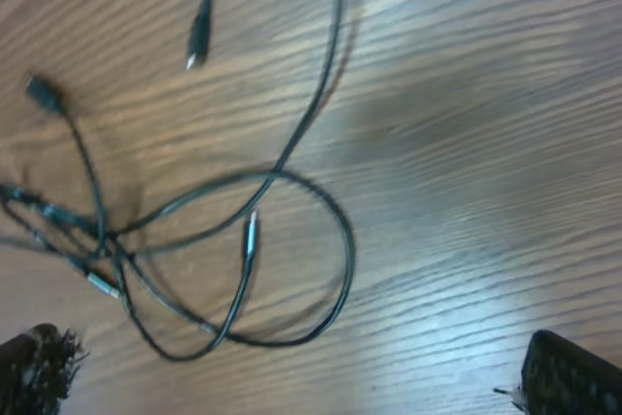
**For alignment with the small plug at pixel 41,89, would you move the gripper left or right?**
left

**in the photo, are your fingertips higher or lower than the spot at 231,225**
lower

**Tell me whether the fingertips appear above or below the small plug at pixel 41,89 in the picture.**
below

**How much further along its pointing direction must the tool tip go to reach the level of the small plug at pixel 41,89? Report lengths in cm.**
24.3

